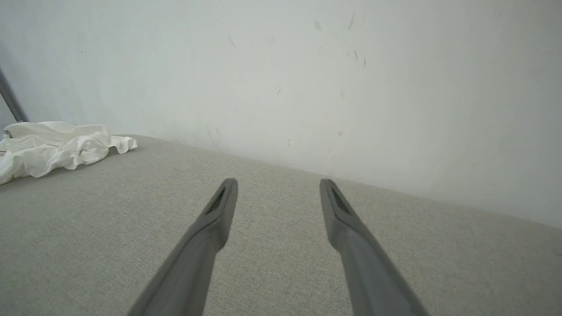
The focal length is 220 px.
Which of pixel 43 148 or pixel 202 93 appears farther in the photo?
pixel 202 93

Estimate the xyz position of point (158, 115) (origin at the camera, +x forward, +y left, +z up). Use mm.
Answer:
(711, 400, 142)

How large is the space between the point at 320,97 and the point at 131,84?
0.621 metres

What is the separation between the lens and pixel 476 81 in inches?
13.48

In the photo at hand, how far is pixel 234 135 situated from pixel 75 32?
2.156 feet

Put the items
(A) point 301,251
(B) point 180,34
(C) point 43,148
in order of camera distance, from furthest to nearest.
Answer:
(B) point 180,34 > (C) point 43,148 > (A) point 301,251

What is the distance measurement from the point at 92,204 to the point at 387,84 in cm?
52.8

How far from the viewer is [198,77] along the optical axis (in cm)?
57.2

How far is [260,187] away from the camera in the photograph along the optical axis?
14.15 inches

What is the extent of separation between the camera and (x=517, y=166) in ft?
1.221

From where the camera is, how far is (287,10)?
41.0 centimetres

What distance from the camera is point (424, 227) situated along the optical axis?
0.959ft

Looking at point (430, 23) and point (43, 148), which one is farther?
point (43, 148)

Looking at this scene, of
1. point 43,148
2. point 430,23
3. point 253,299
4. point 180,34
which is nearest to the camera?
point 253,299

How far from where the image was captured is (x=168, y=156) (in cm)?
46.1

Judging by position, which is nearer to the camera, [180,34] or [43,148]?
[43,148]

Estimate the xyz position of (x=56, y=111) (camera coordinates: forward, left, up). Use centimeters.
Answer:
(100.3, 108.4, 22.7)

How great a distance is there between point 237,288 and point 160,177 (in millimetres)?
256

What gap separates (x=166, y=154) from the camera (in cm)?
47.5

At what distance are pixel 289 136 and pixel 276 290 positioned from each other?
383 millimetres

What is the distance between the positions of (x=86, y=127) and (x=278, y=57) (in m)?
0.434

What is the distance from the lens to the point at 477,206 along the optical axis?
0.433m

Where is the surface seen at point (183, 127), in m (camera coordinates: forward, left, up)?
(0.689, 0.308, 0.098)
